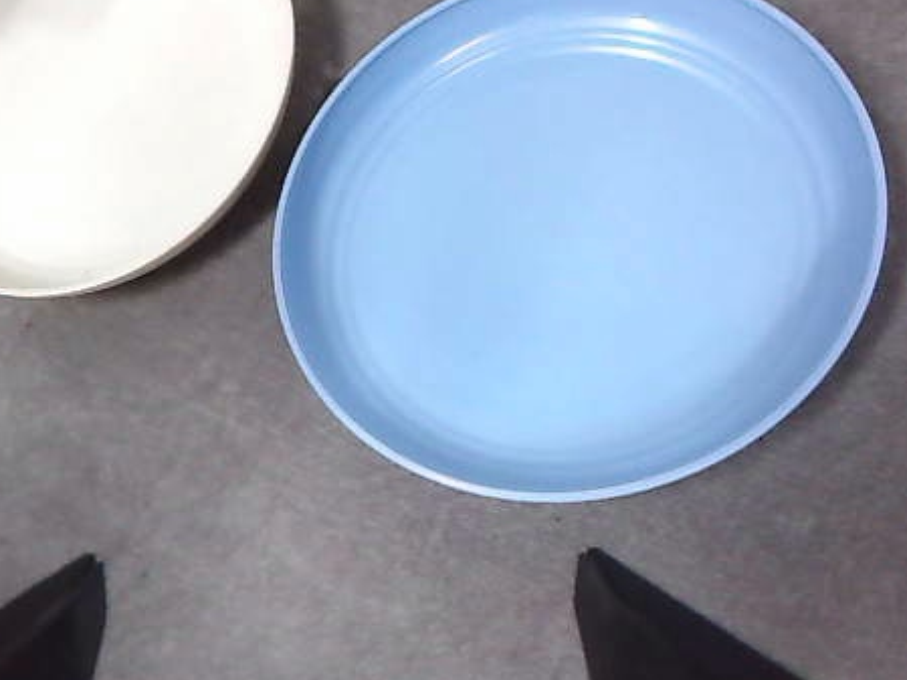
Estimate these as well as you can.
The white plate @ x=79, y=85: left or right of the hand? That's left.
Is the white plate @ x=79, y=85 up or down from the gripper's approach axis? Go up.
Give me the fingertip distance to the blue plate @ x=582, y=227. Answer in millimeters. Around 233 millimeters, I'd say.
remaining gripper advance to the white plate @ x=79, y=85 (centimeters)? Around 33.9 centimeters forward.
